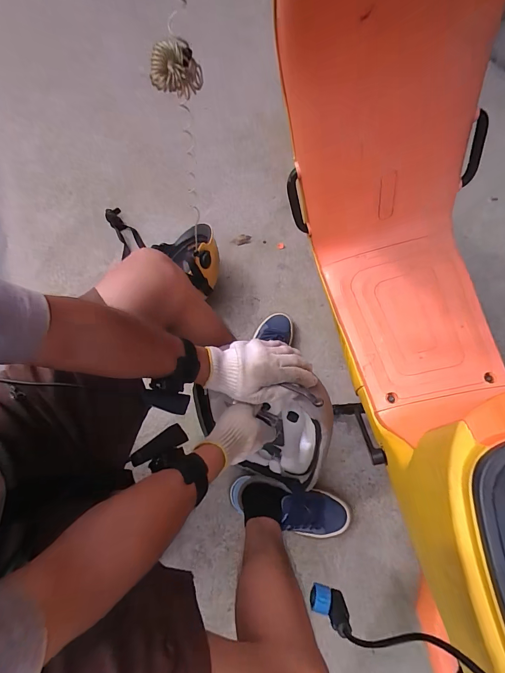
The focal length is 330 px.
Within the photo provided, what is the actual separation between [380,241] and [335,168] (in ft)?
0.598

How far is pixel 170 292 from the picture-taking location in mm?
518

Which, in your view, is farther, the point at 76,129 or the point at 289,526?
the point at 76,129

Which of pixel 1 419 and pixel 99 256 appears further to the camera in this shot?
pixel 99 256

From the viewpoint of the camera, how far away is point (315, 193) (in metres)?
0.638

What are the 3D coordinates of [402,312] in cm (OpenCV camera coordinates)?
(29.7, -4.7, 65.5)

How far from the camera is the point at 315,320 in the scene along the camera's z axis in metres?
0.935

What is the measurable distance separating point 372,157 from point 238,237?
48.4 centimetres

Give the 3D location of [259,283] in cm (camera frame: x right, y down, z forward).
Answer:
(2.1, -15.6, 96.9)

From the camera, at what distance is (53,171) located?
3.334 feet

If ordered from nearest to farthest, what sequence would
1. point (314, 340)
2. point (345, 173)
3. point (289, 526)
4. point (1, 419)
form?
point (1, 419)
point (345, 173)
point (289, 526)
point (314, 340)

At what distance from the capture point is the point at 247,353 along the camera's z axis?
49.1 centimetres

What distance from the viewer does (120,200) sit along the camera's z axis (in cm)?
106.0

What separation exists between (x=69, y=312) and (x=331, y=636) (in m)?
0.821

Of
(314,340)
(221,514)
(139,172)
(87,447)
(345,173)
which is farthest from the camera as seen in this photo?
(139,172)

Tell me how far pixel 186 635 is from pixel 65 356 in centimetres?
32.9

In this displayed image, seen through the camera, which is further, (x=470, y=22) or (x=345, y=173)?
(x=345, y=173)

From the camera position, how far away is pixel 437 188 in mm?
636

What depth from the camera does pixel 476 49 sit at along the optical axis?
485mm

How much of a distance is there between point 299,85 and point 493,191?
3.040ft

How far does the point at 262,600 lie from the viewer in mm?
444

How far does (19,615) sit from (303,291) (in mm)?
861

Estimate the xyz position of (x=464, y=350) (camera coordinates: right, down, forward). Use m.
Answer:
(0.387, 0.026, 0.602)
